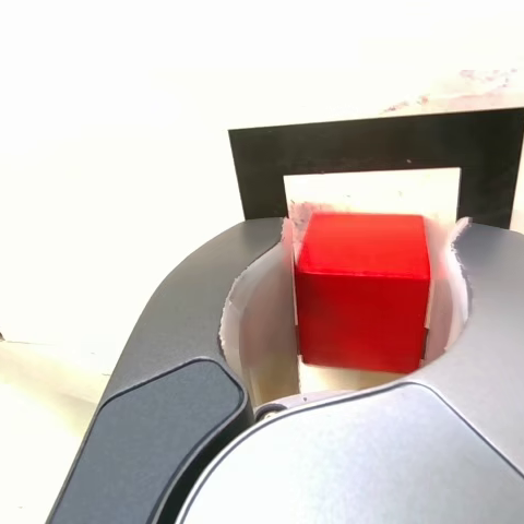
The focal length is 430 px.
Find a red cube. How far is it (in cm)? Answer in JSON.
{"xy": [361, 270], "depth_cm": 12.6}
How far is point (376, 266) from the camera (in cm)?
12.6
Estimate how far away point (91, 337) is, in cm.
22.7
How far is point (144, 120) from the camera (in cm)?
15.6
